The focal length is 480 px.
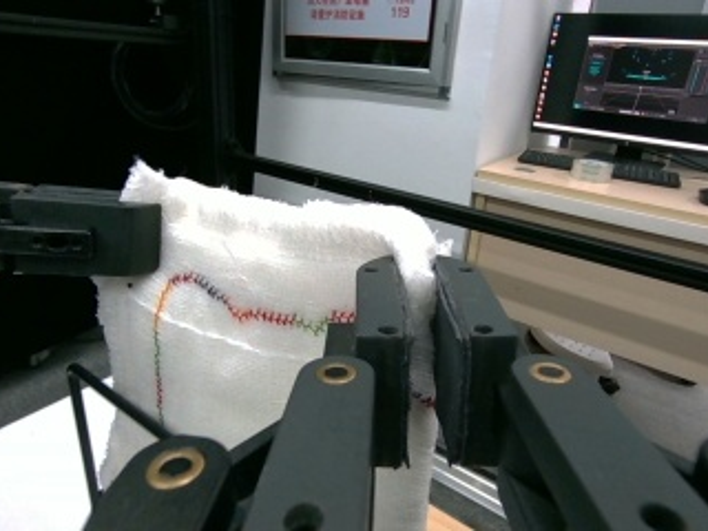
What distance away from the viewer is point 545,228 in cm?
93.7

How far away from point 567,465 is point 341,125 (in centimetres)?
153.3

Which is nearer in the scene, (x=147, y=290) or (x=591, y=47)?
(x=147, y=290)

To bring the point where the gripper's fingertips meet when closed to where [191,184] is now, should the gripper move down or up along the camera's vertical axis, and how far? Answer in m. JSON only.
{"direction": "up", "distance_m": 0.034}

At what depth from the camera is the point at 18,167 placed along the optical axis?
121.0 centimetres

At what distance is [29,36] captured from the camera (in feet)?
3.727

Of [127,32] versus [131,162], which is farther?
[131,162]

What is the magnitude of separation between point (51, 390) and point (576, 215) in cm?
161.6

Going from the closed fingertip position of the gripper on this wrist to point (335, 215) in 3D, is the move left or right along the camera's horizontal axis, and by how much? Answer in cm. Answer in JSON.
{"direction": "left", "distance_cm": 1.8}

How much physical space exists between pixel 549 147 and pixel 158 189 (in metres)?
1.674

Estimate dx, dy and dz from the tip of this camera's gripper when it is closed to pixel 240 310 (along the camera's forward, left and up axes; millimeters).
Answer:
(29, 46, -7)

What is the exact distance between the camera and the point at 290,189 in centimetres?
168.5

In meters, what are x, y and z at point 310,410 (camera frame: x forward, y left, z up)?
(0.058, 0.005, -0.017)

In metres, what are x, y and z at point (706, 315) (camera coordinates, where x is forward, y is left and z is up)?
(1.102, -0.839, -0.118)

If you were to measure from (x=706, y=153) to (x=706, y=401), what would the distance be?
2.821 feet

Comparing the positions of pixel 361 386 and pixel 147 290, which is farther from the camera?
pixel 147 290

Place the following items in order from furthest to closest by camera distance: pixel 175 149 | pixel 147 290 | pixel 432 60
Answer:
pixel 175 149 > pixel 432 60 > pixel 147 290

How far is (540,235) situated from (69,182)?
1208mm

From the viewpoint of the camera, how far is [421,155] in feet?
4.528

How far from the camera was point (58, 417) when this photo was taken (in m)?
0.531

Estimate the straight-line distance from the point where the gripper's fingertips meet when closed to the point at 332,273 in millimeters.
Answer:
21

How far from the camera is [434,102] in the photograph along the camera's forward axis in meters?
1.311

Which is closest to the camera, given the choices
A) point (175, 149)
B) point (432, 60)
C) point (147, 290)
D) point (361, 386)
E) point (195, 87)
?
point (361, 386)

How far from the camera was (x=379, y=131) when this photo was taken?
143.8cm

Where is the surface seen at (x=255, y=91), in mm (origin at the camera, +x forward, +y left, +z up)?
(1350, 273, 485)

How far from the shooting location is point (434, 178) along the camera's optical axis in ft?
4.511

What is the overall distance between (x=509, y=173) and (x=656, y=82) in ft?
1.722
